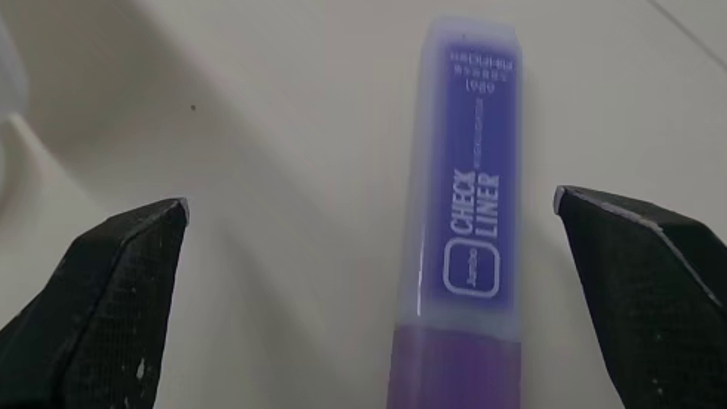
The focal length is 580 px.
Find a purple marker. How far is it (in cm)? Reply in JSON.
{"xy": [462, 314], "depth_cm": 12.1}
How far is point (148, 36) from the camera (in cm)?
15.7
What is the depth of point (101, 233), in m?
0.078
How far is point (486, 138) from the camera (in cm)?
13.8
